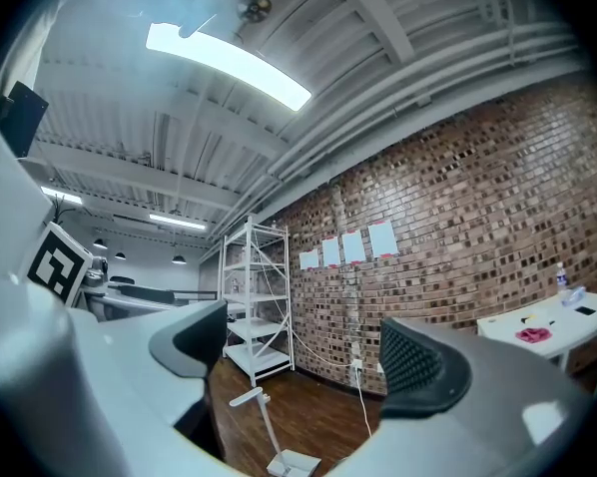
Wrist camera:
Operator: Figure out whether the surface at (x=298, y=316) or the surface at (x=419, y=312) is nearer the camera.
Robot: surface at (x=419, y=312)
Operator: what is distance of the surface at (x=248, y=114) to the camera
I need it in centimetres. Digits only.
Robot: 139
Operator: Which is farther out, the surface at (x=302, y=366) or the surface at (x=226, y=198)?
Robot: surface at (x=226, y=198)
